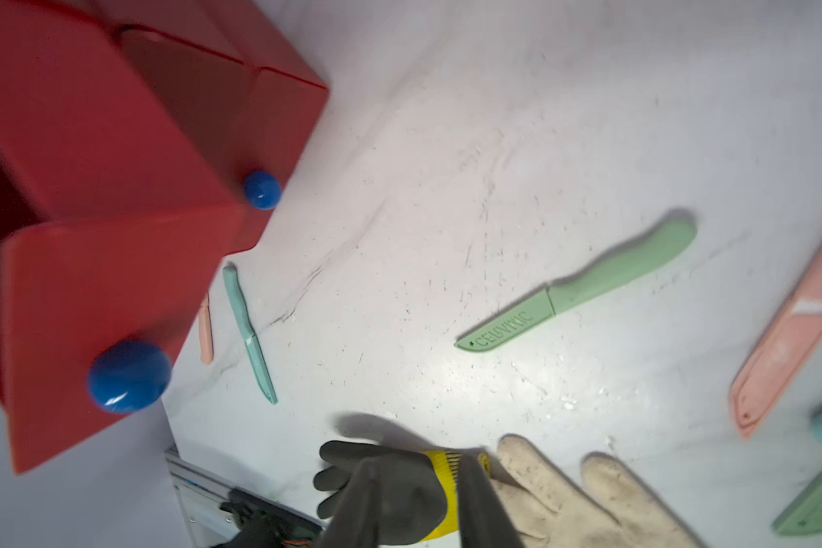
Cropping in from just one edge, from which edge, top or bottom, would the mint green knife at 633,262 survive longer than the blue ball knob at 129,374?
bottom
If the image were spun a whole turn in its own plane, would the mint green knife at 633,262 lie to the right or left of the teal knife at 231,276?
right
As seen from the camera, a string stretched from the blue ball knob at 129,374 to the gripper would run in which direction, left or right?
right
After a pan to centre the teal knife at 231,276 that goes twice as far as needed, on which side of centre does the teal knife at 231,276 end up, left or right?
right
To drag the mint green knife at 633,262 toward the middle of the image, which side of it do you hold, left or right?
left
Taking the top-left corner as the origin, which would have the minimum y pixel coordinate, the blue ball knob at 129,374 or the mint green knife at 633,262?
the mint green knife
